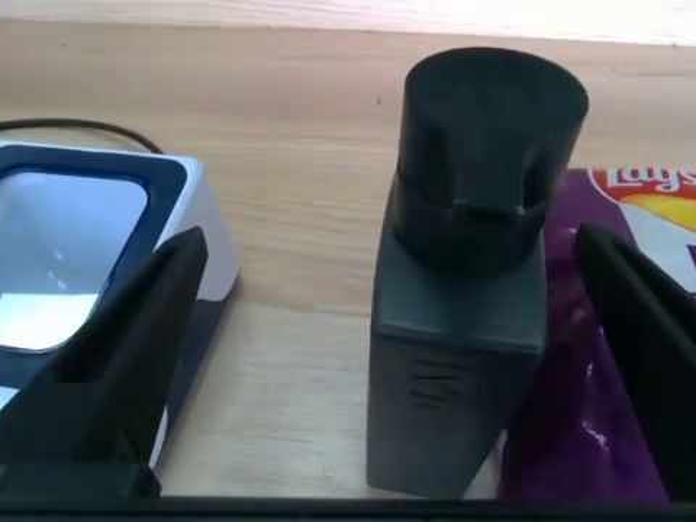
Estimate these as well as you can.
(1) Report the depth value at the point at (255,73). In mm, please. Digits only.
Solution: 378
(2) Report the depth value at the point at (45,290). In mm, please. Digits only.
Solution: 159
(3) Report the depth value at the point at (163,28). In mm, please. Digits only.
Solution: 415
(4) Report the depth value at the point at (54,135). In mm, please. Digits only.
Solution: 328
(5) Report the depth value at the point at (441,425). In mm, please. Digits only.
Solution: 124
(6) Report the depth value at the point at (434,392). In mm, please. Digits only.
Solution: 111
